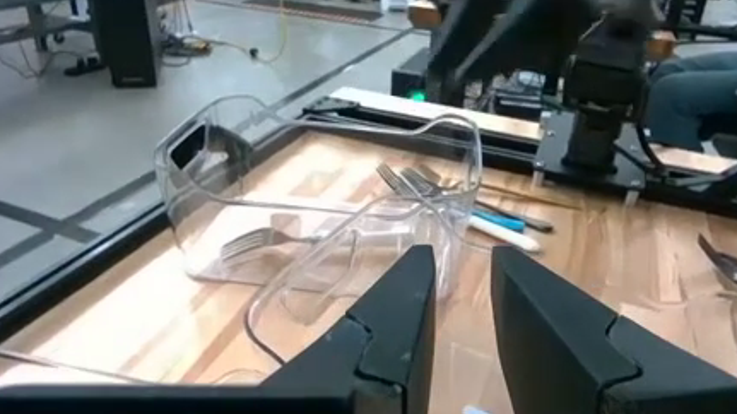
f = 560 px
Nearer to camera: the spot at pixel 137,28, or the spot at pixel 79,178? Answer in a sentence. -> When the spot at pixel 137,28 and the spot at pixel 79,178 are compared by distance to the camera, the closer is the spot at pixel 79,178.
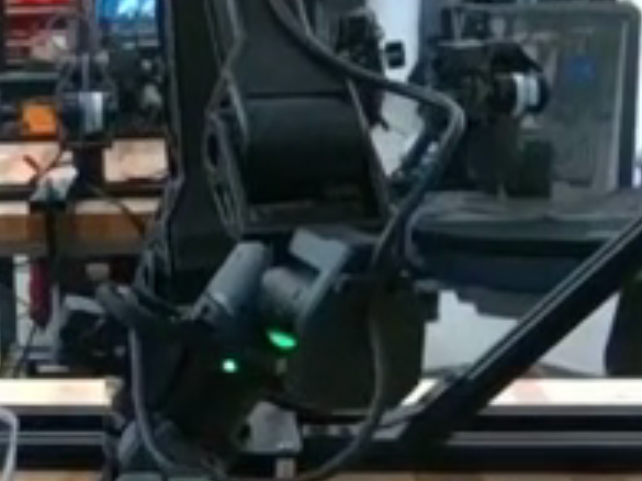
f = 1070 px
Nearer to camera: the spot at pixel 617,126, or the spot at pixel 574,466? Answer in a sentence. -> When the spot at pixel 617,126 and the spot at pixel 574,466 are compared by distance to the camera, the closer is the spot at pixel 574,466.
